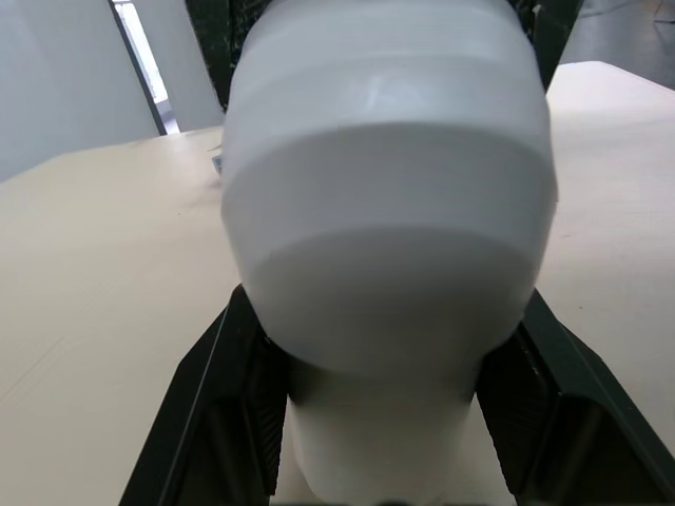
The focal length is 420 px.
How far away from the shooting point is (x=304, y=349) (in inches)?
2.45

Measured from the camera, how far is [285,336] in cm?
6.2

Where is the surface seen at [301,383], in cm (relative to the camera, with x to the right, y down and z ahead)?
(-0.7, 2.2, 7.2)

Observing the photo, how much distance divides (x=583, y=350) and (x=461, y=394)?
22 mm

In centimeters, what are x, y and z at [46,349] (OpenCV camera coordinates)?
(-15.4, 5.1, 21.8)

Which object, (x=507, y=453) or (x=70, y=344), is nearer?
(x=507, y=453)

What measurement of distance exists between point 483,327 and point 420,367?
0.01 meters

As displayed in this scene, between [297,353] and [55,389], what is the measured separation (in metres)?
0.18

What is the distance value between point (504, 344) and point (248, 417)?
0.04 metres

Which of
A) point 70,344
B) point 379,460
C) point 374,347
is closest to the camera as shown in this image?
point 374,347

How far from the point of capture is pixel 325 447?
84 millimetres

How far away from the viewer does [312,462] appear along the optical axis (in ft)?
0.30

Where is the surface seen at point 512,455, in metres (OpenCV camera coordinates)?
(0.029, 0.034, 0.069)

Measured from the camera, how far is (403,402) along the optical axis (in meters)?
0.07

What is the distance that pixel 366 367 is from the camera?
0.202 feet

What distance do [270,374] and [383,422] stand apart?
0.074 ft

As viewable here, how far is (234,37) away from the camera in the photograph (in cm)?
6.3

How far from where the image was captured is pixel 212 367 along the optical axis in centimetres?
6.2

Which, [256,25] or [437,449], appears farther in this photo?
[437,449]

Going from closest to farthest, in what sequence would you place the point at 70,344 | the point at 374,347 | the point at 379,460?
the point at 374,347 < the point at 379,460 < the point at 70,344

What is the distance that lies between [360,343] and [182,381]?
0.088ft

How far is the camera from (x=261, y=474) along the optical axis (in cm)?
6.7
